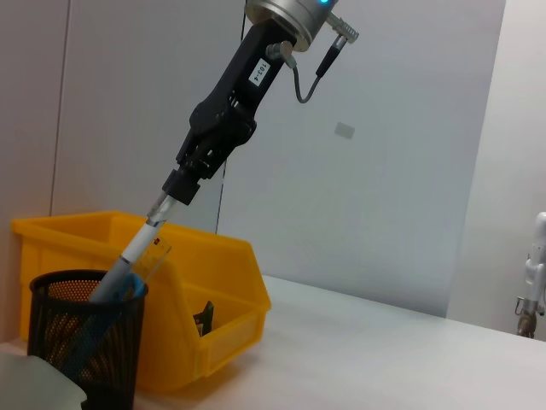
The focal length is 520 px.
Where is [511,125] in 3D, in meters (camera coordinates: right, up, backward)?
(1.060, 0.355, -2.274)

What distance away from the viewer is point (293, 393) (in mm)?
493

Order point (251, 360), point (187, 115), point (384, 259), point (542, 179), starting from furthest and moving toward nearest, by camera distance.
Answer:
point (542, 179), point (384, 259), point (187, 115), point (251, 360)

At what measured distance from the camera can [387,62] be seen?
0.815m

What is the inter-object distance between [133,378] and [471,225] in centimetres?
218.7

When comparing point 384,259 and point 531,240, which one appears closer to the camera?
point 384,259

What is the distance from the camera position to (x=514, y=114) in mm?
2272

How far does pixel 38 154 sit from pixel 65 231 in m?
0.085

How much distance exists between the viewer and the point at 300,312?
2.407 ft

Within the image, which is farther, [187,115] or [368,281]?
[368,281]

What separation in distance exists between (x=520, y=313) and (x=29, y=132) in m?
2.181

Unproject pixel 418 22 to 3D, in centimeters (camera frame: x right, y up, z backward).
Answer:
(23.0, 28.0, -79.6)

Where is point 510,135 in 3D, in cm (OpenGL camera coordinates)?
(105.5, 31.0, -227.2)

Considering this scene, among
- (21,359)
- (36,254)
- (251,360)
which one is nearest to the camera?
(21,359)

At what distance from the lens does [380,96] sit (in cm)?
82.4

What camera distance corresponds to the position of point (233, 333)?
471 millimetres

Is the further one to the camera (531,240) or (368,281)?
(531,240)

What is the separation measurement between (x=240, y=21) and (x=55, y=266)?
1.778ft

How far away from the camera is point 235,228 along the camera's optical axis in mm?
917

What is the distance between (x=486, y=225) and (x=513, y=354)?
174.1 cm

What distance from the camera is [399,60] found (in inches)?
31.87

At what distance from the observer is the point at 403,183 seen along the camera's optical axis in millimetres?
826

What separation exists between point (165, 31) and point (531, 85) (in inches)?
81.05
